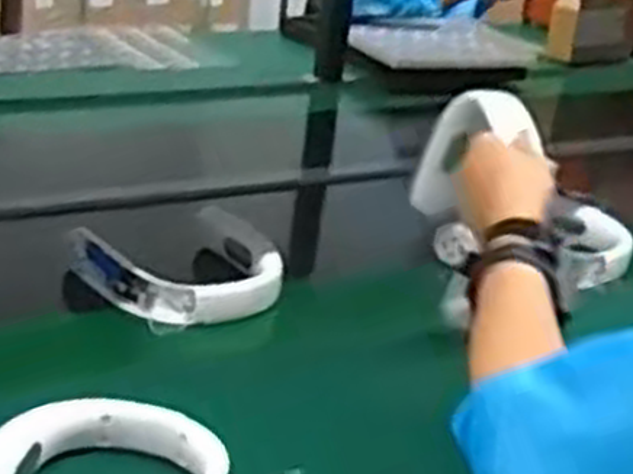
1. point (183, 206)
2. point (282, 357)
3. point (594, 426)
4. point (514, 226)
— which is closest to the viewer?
point (594, 426)

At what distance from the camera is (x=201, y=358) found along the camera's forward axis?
3.737 feet

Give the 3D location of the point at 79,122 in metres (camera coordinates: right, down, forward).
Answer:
(-0.411, -0.199, 1.927)

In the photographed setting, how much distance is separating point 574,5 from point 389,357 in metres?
1.674

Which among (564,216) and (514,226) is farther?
(564,216)

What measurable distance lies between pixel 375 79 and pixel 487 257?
128.3 centimetres

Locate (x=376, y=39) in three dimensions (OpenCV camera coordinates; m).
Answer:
(0.122, -0.414, 2.417)

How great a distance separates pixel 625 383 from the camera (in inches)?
27.56

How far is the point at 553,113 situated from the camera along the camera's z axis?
95.99 inches

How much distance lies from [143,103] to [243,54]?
0.972 feet

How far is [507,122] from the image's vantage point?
3.874 feet

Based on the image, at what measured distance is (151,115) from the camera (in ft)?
6.493

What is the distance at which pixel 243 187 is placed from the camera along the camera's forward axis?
5.273ft

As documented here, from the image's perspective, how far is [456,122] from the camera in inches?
47.88

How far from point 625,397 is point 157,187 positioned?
940 millimetres

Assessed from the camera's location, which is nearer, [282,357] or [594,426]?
[594,426]

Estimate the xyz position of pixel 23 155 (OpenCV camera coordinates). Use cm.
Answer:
(-46.9, -13.1, 177.5)

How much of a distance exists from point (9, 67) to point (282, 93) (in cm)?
50.4

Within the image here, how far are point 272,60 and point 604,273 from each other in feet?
3.206

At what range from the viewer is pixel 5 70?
1.994 metres

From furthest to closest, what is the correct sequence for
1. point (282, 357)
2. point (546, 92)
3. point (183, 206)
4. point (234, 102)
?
1. point (546, 92)
2. point (234, 102)
3. point (183, 206)
4. point (282, 357)

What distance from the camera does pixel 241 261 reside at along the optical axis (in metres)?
1.291

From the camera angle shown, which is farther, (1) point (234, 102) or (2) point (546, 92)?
(2) point (546, 92)
